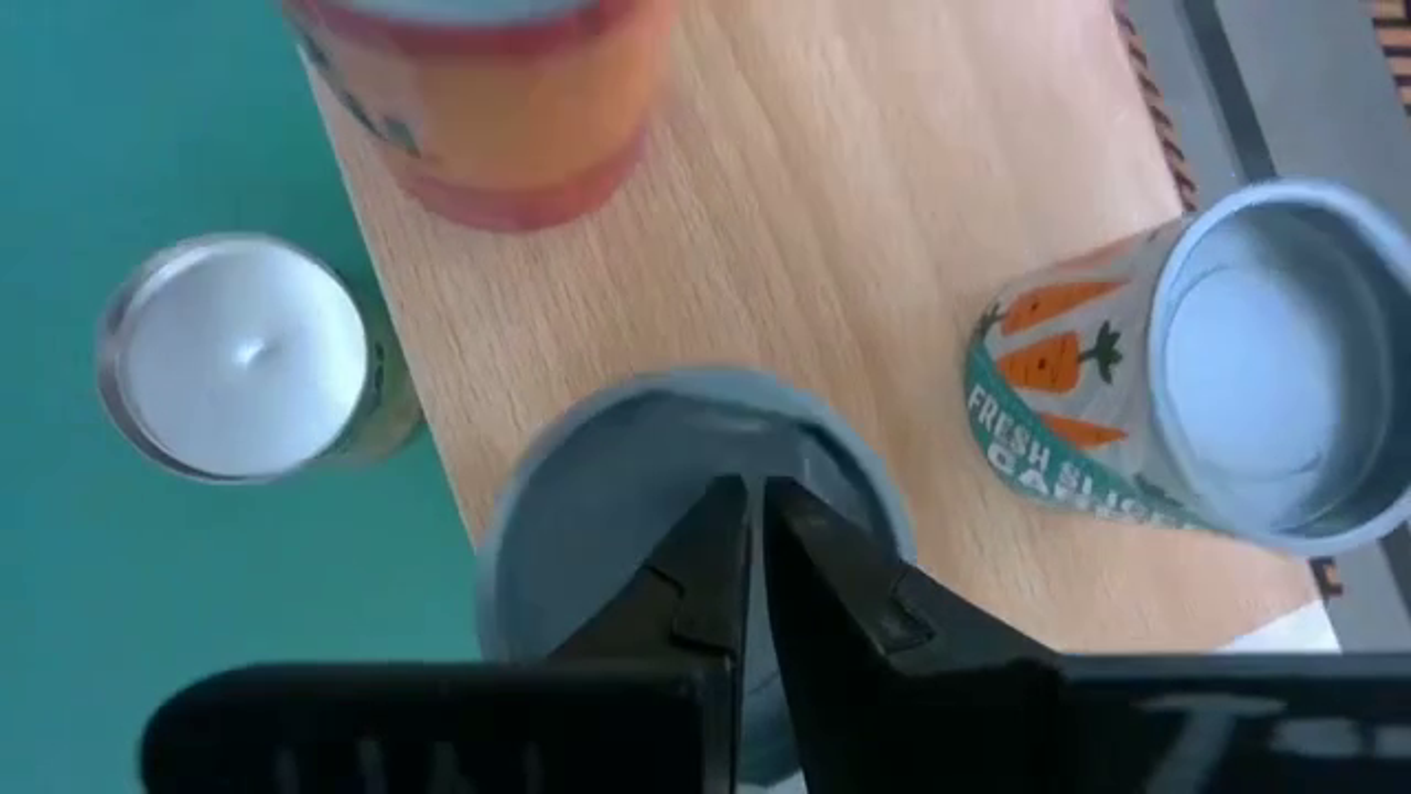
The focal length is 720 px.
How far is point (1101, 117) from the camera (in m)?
0.185
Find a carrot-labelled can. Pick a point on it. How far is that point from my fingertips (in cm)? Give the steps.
Where the fingertips would meet: at (771, 520), depth ≈ 10.9 cm
Carrot-labelled can: at (1235, 376), depth ≈ 12.8 cm
Forward = object depth - fingertip depth = 12.8 - 10.9 = 1.9 cm
Right of the fingertips ≈ 8.6 cm
Down from the fingertips ≈ -2.2 cm
Total distance = sqrt(forward^2 + right^2 + down^2) = sqrt(1.9^2 + 8.6^2 + (-2.2)^2) = 9.1 cm
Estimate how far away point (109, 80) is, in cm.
27.9
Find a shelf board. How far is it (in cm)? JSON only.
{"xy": [882, 265], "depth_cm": 17.1}
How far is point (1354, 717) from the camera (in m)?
0.035
